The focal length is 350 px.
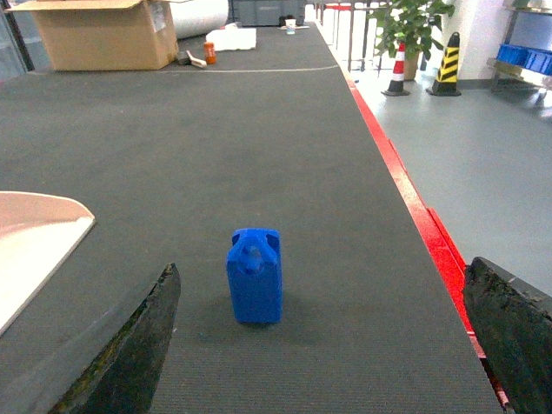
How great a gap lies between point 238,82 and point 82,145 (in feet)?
1.933

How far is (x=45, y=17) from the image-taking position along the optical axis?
1.344m

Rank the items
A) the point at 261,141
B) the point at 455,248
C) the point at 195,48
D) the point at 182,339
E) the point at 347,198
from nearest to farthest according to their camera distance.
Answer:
the point at 182,339 → the point at 455,248 → the point at 347,198 → the point at 261,141 → the point at 195,48

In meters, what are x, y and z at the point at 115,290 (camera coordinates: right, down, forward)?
(-0.175, 0.092, 0.380)

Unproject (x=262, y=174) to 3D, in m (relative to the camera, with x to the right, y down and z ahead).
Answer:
(-0.022, -0.057, 0.617)

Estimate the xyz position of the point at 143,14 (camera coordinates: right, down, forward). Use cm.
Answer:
(-48.6, -71.0, 129.9)

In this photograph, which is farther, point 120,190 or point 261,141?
point 261,141

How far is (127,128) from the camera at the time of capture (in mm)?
848

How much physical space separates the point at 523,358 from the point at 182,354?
29.0 centimetres

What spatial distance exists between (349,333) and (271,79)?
104.5 centimetres

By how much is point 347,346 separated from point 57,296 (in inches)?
12.13

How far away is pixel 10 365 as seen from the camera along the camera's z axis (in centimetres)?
30.8

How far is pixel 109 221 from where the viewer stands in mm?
499

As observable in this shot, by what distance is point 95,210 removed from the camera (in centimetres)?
52.7

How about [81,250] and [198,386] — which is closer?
[198,386]

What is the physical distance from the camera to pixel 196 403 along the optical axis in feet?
0.898

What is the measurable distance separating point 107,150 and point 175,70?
776 mm

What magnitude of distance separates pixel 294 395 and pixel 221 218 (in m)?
0.276

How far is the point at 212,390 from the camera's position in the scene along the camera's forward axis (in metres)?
0.282

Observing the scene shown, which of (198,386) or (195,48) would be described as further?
(195,48)

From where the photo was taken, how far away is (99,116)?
0.936 m

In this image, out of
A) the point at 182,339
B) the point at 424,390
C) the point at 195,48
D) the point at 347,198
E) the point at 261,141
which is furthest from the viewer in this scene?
the point at 195,48

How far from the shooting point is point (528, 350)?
0.073m
